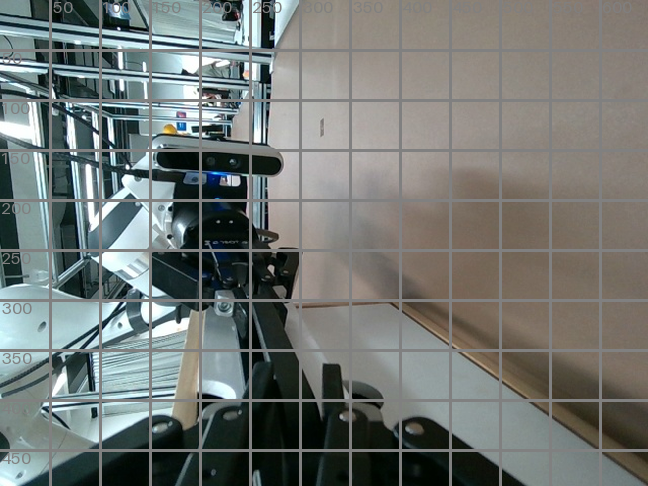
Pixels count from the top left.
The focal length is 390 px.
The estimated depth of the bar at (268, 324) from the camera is 0.193 m.
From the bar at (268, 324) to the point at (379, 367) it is 0.078 m.
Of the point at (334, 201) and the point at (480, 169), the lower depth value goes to the point at (480, 169).
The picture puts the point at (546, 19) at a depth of 0.204 m.
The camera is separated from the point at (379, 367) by 0.231 m.
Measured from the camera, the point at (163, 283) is 0.282 m away.
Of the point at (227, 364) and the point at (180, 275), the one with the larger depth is the point at (180, 275).
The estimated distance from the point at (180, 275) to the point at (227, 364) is 0.086 m.
